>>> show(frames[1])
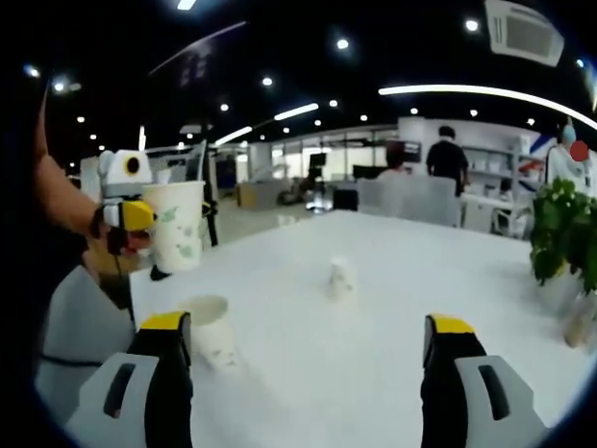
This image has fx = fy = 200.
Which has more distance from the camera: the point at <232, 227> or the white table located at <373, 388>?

the point at <232, 227>

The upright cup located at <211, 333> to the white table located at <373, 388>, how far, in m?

0.21m

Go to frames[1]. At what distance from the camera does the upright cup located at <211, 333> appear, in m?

0.19m

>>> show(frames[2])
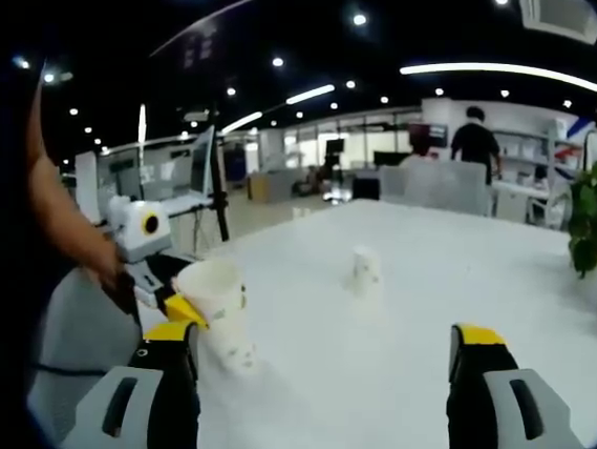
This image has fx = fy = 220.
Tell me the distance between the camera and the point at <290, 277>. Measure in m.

0.49m

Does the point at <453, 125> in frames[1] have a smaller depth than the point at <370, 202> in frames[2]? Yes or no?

no

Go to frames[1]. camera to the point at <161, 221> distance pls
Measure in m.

0.15m

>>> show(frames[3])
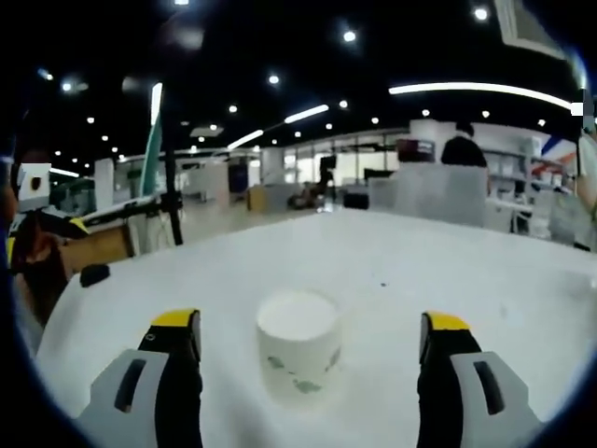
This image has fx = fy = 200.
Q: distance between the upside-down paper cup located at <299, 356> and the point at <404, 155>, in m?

2.91m

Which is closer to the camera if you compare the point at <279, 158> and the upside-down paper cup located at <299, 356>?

the upside-down paper cup located at <299, 356>

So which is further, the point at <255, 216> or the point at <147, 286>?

the point at <255, 216>

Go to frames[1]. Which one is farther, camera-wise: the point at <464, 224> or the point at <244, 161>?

the point at <244, 161>

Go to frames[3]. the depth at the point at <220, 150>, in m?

5.43m

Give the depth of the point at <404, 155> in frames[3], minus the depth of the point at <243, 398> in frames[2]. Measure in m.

2.23m

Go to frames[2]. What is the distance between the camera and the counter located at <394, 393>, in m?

0.18m

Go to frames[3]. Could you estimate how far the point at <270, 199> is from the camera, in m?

5.30m

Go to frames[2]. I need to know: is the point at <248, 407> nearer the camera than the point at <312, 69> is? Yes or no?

yes

